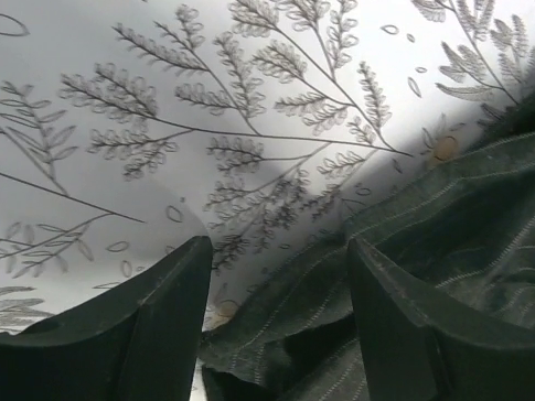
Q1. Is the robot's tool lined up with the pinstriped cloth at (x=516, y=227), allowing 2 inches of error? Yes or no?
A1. No

